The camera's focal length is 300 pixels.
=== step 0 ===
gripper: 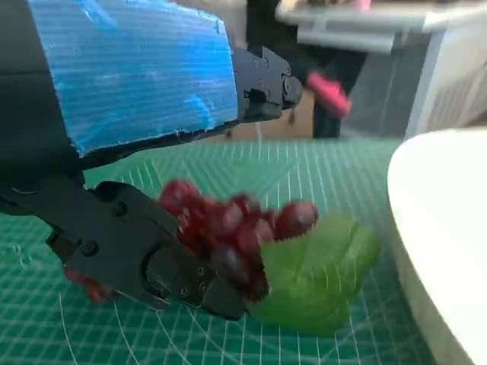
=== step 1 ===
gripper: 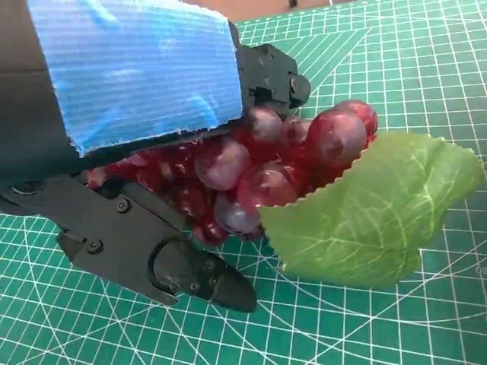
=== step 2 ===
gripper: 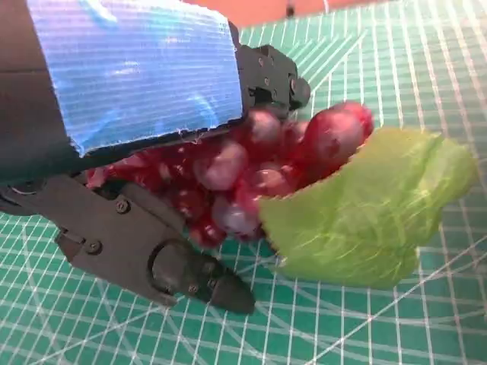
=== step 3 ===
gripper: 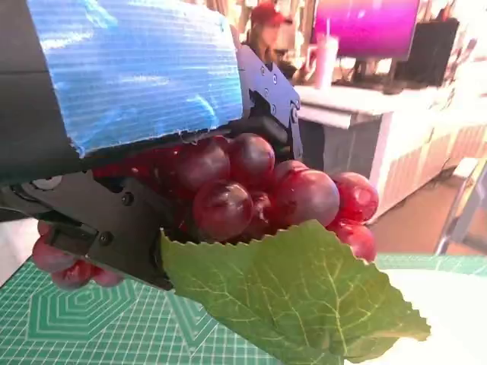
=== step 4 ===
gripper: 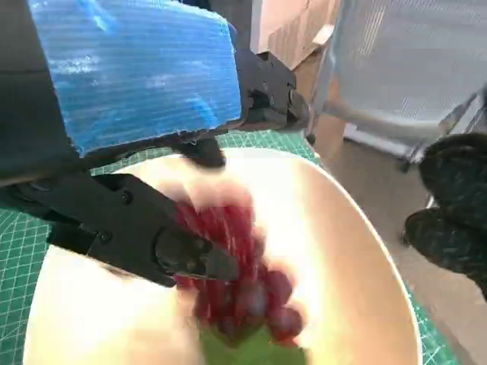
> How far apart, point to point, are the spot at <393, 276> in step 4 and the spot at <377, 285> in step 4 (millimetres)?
Somewhere around 13 mm.
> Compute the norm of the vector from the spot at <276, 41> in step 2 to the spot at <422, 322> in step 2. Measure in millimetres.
I get 228 mm.
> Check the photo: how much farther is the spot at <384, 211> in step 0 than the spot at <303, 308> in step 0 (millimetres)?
It's 104 mm farther away.
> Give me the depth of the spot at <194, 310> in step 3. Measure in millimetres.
Depth: 307 mm.
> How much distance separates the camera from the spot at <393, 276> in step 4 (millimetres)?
Looks like 208 mm.
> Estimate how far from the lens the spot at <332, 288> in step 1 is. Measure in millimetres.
124 mm.
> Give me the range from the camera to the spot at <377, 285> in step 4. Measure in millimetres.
215 mm, roughly.
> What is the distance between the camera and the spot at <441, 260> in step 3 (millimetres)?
Roughly 384 mm from the viewpoint.
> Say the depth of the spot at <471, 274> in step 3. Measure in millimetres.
The depth is 362 mm.
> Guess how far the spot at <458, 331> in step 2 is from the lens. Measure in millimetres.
I'd estimate 103 mm.
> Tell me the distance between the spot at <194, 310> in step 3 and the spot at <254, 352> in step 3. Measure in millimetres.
roughly 77 mm
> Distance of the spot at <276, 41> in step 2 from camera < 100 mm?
No
